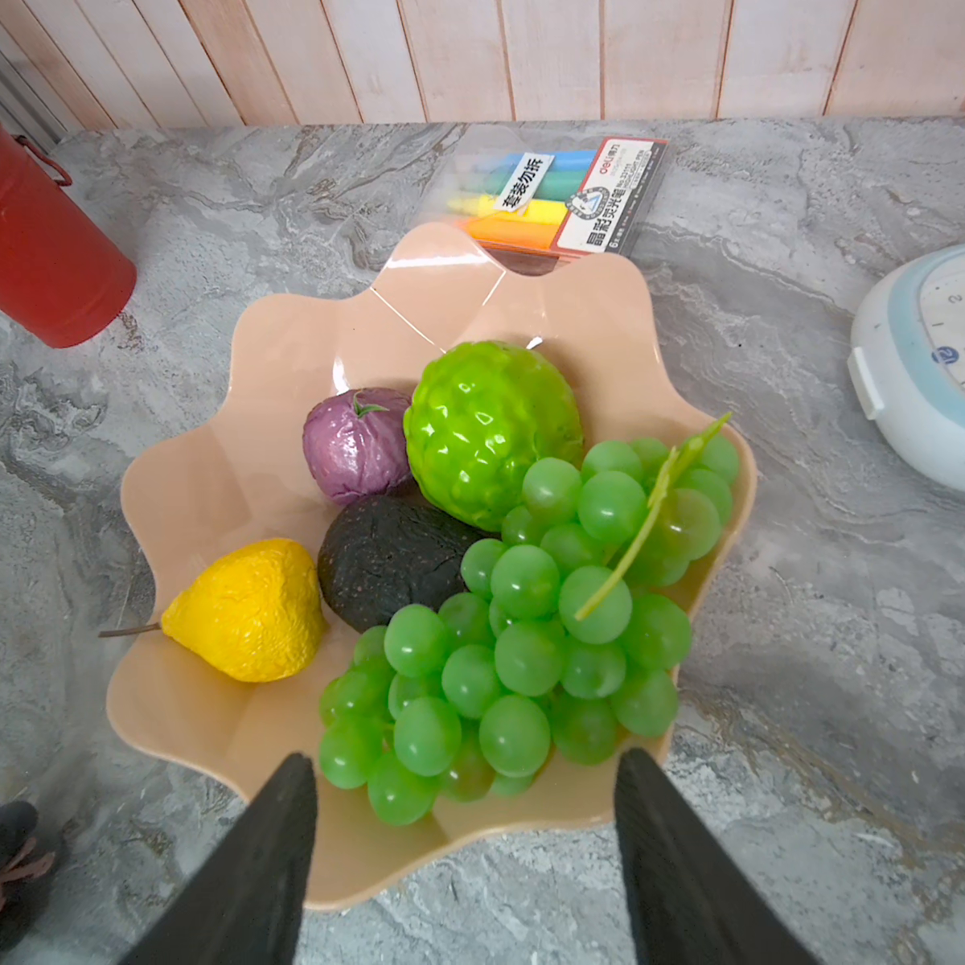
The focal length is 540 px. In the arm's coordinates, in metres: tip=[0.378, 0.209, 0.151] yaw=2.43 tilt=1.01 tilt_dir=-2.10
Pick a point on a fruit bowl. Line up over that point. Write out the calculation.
Fruit bowl: pixel (227, 467)
Where the gripper would land: (508, 786)
Offset right in the picture ≈ -0.142 m
Offset up in the picture ≈ 0.132 m
Picture right, in the arm's axes = (cos(yaw), sin(yaw)) = (cos(2.43), sin(2.43)) = (-0.757, 0.653)
Picture up, in the arm's axes = (-sin(yaw), cos(yaw)) = (-0.653, -0.757)
Move = offset right · picture right + offset up · picture up = -0.142 · (-0.757, 0.653) + 0.132 · (-0.653, -0.757) = (0.021, -0.193) m
Goal = tip + move = (0.378, 0.209) + (0.021, -0.193) = (0.399, 0.016) m
Length of the move = √(0.021² + (-0.193)²) = 0.194 m
Lined up before moving (within 0.02 m)? 0.194 ≥ 0.02, so no
